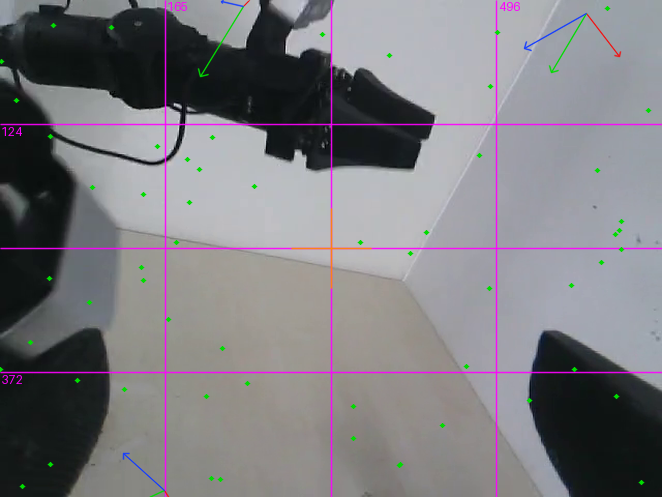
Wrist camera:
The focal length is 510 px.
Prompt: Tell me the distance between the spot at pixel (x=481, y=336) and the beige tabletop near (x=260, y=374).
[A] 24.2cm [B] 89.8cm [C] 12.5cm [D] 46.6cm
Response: D

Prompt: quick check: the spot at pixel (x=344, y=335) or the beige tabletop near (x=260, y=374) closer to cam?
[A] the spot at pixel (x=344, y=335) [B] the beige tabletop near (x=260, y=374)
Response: B

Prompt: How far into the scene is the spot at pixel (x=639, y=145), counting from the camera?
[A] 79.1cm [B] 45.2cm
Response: A

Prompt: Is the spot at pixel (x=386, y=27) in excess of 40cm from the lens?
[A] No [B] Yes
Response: B

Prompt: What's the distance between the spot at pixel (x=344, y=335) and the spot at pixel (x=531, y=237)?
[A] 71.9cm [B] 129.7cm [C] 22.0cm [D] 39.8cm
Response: D

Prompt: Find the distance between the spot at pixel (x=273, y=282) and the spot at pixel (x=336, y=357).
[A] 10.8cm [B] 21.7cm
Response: B

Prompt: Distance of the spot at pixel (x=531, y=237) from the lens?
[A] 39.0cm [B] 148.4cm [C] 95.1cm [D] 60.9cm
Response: C

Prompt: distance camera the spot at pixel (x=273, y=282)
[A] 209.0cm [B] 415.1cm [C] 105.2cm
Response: C

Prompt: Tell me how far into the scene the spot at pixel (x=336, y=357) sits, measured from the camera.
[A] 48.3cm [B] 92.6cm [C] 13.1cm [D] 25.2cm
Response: B

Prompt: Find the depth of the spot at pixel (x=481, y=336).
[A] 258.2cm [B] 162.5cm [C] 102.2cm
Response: C

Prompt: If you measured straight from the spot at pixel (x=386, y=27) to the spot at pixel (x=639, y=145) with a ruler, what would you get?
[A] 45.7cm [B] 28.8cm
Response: A

